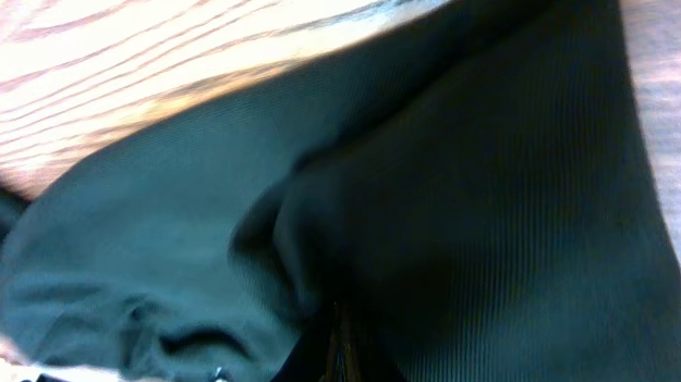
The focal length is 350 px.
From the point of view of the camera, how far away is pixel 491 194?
0.305ft

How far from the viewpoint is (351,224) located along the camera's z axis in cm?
11.0

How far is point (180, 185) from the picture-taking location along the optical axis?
0.138 m

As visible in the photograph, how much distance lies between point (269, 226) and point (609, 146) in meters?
0.105

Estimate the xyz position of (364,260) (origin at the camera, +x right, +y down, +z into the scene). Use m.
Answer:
(0.008, 0.022, 0.111)

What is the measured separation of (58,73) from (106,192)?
0.053m

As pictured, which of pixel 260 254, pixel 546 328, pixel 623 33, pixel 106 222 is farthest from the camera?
pixel 106 222

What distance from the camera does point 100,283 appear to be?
17.5cm

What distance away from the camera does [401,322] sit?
0.346 ft

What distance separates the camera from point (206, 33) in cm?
11.1

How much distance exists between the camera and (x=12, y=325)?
0.622ft

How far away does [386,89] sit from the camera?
0.099 metres

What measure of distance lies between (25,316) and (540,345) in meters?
0.243

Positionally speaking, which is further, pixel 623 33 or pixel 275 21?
pixel 275 21

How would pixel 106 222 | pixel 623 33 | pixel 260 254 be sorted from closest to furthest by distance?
pixel 623 33
pixel 260 254
pixel 106 222

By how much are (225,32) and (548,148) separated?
0.321 ft

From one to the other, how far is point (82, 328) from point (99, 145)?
112mm

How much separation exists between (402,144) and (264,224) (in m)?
0.063

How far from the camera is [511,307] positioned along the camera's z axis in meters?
0.096

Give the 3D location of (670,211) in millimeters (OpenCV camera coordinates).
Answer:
(90, 6, 96)

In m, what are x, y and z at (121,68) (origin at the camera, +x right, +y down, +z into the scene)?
(-0.083, -0.047, 0.132)

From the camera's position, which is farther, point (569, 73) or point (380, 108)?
point (380, 108)
